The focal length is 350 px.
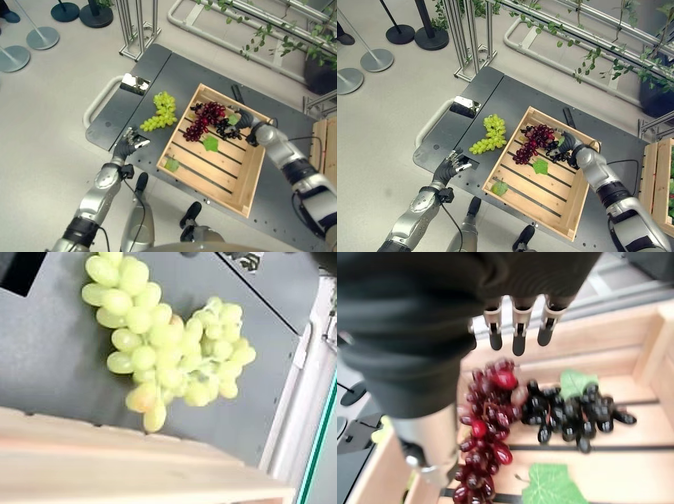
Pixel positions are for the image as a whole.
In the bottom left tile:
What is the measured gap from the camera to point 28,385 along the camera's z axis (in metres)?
0.288

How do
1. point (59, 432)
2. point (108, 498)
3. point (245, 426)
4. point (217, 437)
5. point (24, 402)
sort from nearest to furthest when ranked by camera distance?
point (108, 498) → point (59, 432) → point (24, 402) → point (217, 437) → point (245, 426)

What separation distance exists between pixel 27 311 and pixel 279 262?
0.375 m

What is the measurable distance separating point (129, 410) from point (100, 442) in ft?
0.285

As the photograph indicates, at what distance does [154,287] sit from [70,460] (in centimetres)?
15.0

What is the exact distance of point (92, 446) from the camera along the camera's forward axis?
260 millimetres

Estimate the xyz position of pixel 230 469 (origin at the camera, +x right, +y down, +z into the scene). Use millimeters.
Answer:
(64, 94, 367)

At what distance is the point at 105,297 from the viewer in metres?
0.282

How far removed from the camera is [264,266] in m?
0.480

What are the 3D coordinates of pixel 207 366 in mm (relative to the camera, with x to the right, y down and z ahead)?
(40, -12, 358)

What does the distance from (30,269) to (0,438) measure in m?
0.123

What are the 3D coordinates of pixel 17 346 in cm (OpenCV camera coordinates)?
(-10.5, -2.3, 27.5)

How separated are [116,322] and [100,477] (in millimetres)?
134

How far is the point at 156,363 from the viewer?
0.305 m

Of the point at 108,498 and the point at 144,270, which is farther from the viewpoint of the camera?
the point at 144,270

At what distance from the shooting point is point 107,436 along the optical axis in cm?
30.7

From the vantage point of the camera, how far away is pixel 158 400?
0.318 m

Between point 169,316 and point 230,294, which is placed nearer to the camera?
point 169,316

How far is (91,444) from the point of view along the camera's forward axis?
0.877 ft

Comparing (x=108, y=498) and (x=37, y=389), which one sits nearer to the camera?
(x=108, y=498)

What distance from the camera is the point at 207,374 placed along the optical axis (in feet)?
1.159

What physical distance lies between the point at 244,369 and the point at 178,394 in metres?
0.201

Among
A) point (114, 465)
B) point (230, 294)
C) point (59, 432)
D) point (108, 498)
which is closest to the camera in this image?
point (108, 498)
